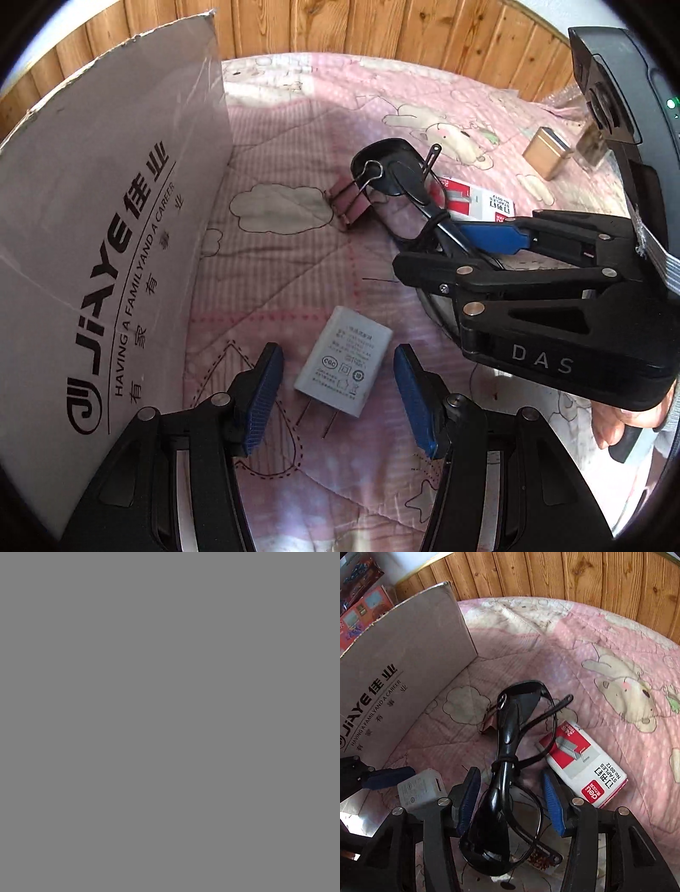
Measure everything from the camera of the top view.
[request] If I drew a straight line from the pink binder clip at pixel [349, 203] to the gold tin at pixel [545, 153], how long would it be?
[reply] 26.0 centimeters.
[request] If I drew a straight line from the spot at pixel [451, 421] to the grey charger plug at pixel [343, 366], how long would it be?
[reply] 4.9 centimeters.
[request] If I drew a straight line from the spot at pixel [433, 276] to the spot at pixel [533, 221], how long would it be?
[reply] 7.4 centimeters.
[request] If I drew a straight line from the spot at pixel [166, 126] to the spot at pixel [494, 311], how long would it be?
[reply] 14.0 centimeters.
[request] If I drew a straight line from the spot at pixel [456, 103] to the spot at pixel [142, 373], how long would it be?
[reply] 41.3 centimeters.
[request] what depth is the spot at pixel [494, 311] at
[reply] 6.8 centimeters.
